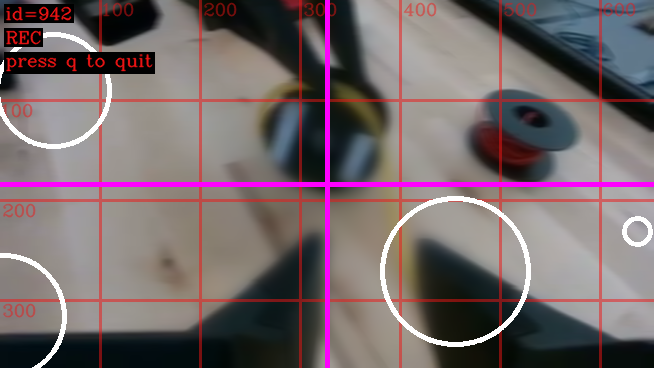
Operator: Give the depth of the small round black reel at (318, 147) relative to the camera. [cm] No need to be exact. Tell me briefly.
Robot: Close to 20 centimeters.
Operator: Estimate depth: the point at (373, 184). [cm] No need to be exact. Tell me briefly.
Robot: Around 25 centimeters.
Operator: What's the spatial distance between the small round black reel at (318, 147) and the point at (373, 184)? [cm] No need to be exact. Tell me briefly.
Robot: Around 6 centimeters.
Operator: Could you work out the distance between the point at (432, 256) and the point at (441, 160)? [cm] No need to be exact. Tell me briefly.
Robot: About 20 centimeters.
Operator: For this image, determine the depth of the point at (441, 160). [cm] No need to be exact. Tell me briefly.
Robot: Looks like 28 centimeters.
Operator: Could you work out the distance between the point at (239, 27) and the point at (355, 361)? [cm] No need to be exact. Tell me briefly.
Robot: ~17 centimeters
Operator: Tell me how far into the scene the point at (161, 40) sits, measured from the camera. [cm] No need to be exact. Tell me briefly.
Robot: It's roughly 34 centimeters from the lens.
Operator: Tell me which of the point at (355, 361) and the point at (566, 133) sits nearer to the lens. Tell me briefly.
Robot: Closer: the point at (355, 361)
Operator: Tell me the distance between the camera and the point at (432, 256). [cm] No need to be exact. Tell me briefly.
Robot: Roughly 9 centimeters.
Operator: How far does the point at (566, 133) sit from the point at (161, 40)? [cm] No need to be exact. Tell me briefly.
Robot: The distance is about 33 centimeters.
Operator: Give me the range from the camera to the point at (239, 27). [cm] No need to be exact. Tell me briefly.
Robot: I'd estimate 19 centimeters.
